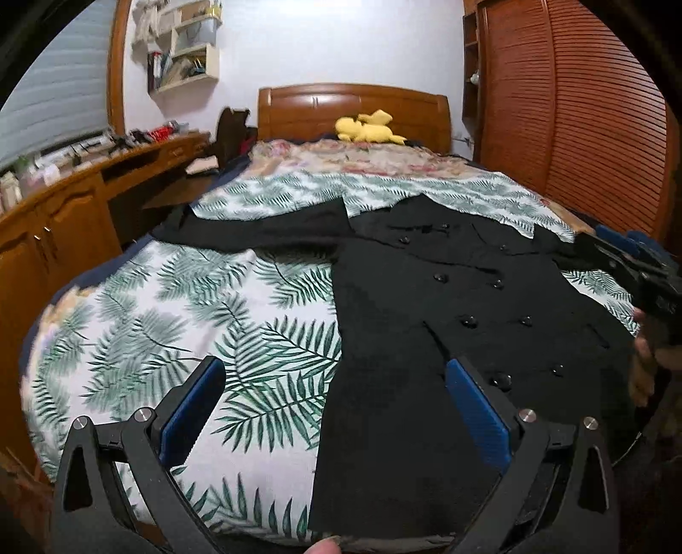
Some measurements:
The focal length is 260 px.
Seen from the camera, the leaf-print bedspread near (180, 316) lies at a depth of 27.3 centimetres.
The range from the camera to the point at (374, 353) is 22.4 centimetres.
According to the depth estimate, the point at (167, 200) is 104.0 centimetres from the camera.
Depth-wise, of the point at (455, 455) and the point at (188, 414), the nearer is the point at (188, 414).
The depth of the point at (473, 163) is 133.9 centimetres.
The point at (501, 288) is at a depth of 31.2 centimetres.
